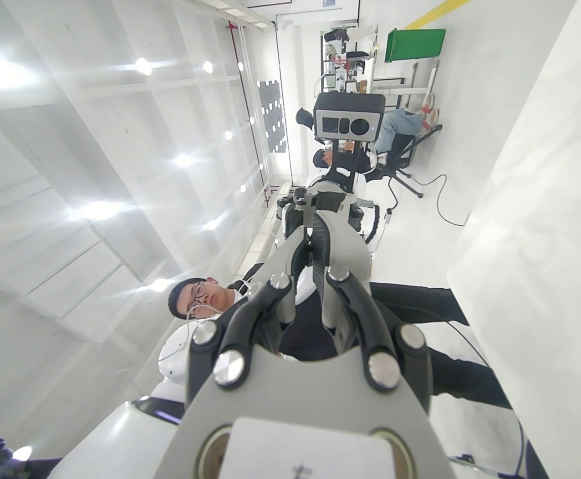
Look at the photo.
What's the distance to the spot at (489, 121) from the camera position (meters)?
approx. 1.10 m
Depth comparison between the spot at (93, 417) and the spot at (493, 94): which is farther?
the spot at (93, 417)
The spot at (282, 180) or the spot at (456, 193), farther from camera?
the spot at (282, 180)
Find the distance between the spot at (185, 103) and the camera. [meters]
approx. 4.22 m
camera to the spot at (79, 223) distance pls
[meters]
approx. 3.37 m
